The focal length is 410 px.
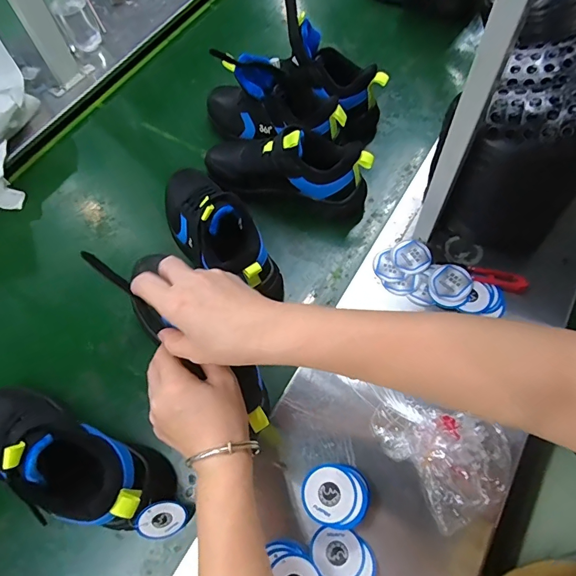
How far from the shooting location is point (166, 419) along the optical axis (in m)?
0.338

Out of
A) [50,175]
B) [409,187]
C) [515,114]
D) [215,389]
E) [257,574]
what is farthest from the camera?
[50,175]

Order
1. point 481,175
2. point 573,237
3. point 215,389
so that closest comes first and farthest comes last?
point 215,389 < point 481,175 < point 573,237

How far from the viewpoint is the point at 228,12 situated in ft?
2.805

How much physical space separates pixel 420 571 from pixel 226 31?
988 mm

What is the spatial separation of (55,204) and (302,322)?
1.725 feet

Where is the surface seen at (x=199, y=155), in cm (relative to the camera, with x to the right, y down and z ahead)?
(-14.3, -21.3, 65.4)

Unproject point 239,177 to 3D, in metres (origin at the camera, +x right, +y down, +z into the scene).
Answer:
(-0.069, -0.156, 0.575)

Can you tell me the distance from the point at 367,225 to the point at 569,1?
32.9 centimetres

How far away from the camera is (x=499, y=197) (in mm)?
465

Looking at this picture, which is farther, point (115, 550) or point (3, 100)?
point (3, 100)

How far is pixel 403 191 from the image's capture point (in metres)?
0.588

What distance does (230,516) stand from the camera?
0.304m

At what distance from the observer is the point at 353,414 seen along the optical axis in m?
0.435

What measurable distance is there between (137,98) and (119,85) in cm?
4.0

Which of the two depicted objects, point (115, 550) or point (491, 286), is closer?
point (115, 550)

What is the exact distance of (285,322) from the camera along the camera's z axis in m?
0.306

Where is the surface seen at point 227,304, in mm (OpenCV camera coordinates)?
(-46, 13, 313)

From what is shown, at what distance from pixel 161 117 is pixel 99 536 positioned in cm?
64.2

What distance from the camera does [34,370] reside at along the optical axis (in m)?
0.495

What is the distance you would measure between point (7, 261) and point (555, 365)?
0.676 meters

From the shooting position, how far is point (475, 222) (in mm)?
500

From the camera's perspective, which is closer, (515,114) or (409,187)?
(515,114)
